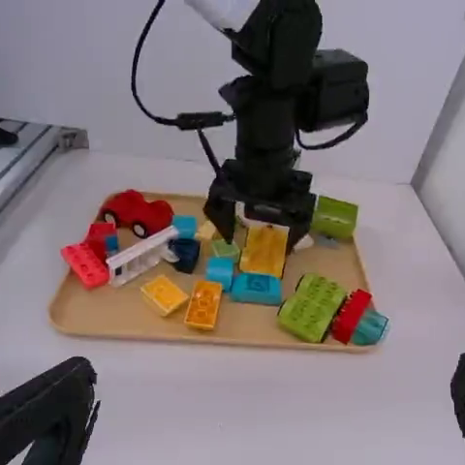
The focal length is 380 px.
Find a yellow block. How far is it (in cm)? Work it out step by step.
Position in the image: (161, 293)
Edges: (151, 305), (174, 284)
Apparent size = √((174 − 151)² + (305 − 284)²) = 31 px
Real size ≈ 3.5 cm
Depth = focal length × real size ÷ apparent size = 380 × 3.5 ÷ 31 = 42.9 cm
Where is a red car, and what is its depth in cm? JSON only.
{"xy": [127, 208], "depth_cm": 53.0}
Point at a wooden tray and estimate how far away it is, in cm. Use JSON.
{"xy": [103, 312], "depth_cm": 42.7}
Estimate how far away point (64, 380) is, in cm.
8.2
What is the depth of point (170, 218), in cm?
54.0
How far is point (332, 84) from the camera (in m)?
0.35
